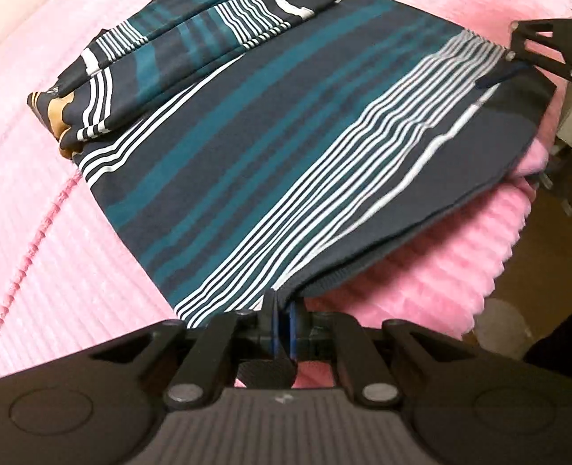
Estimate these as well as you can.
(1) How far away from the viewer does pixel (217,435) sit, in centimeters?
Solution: 5.1 cm
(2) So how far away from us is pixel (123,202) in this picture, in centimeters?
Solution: 29.9 cm
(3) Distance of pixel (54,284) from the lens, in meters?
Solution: 0.294 m
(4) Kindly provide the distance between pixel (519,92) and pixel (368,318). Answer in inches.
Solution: 11.7 in
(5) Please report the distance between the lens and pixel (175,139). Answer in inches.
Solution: 12.4 in
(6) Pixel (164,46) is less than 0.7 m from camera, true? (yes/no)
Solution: yes
